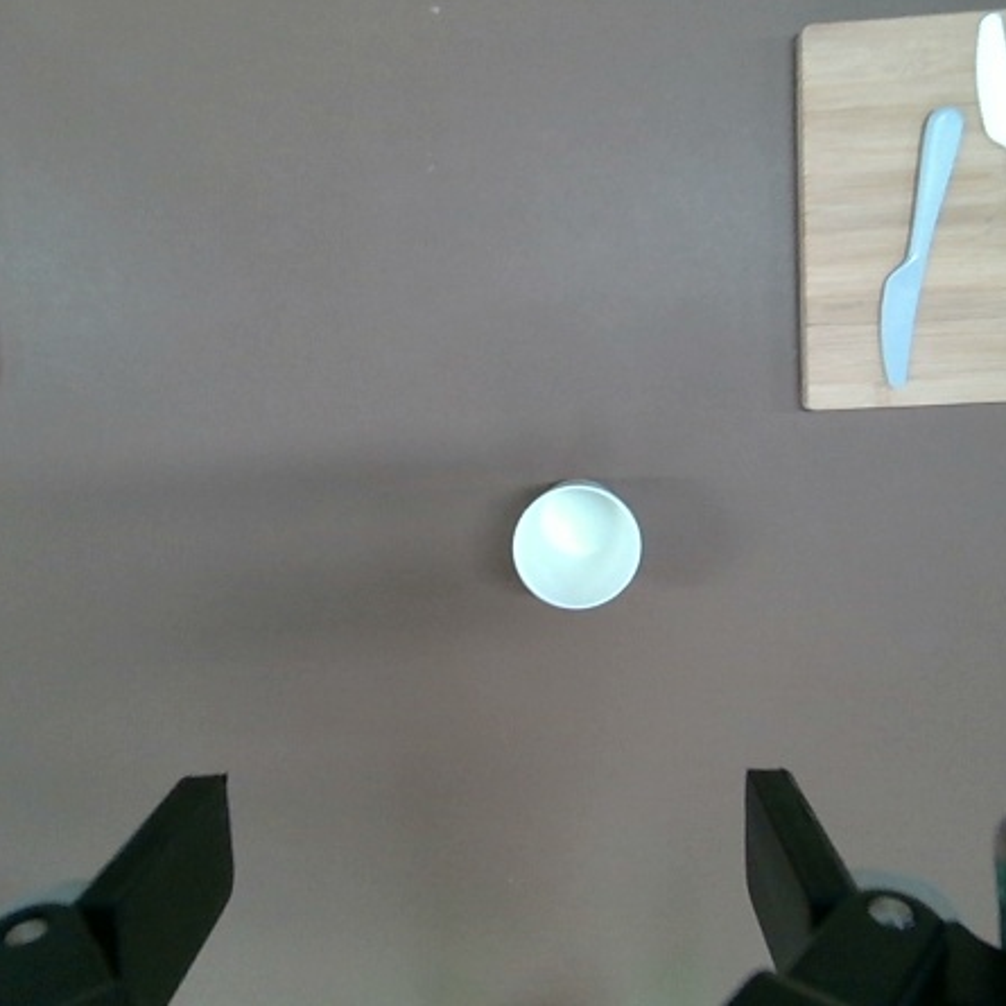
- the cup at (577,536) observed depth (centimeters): 58
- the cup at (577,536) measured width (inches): 3
